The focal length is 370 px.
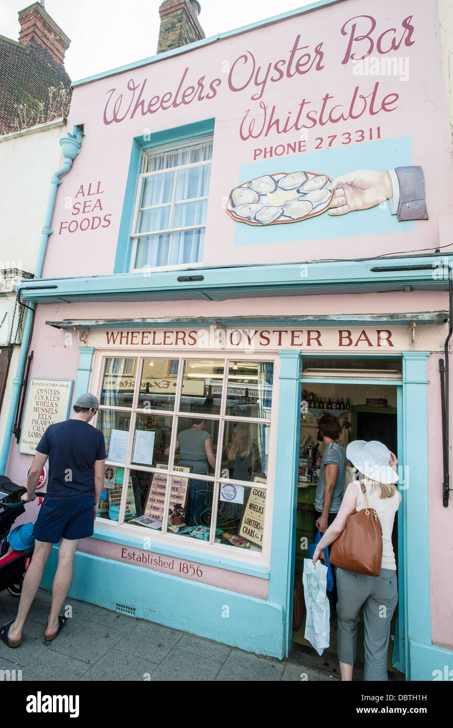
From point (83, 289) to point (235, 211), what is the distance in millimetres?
2116

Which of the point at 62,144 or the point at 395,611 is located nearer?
the point at 395,611

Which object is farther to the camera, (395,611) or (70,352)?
(70,352)

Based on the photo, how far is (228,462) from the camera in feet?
13.1

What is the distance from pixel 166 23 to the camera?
6.28 meters

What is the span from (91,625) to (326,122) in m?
5.86

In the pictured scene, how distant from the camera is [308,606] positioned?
313 centimetres

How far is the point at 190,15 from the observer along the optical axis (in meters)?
6.36

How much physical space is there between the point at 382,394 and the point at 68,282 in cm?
549

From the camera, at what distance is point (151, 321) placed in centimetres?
432

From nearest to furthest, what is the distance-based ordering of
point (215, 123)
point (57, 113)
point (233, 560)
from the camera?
point (233, 560), point (215, 123), point (57, 113)

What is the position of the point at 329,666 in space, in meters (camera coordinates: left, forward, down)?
(-0.92, 3.32, 2.72)

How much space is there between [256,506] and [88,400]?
202 centimetres

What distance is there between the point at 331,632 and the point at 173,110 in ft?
21.9

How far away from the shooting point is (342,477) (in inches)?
167

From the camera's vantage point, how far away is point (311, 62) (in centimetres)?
427

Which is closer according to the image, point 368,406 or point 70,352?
point 70,352

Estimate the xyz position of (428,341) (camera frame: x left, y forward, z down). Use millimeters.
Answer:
(-1798, 3299, -203)

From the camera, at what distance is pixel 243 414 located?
402 cm

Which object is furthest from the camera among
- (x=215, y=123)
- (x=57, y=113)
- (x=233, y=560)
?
(x=57, y=113)

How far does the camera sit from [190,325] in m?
4.23

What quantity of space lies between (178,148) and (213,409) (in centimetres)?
375

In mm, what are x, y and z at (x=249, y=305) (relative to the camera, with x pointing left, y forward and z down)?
(-244, 4012, -633)
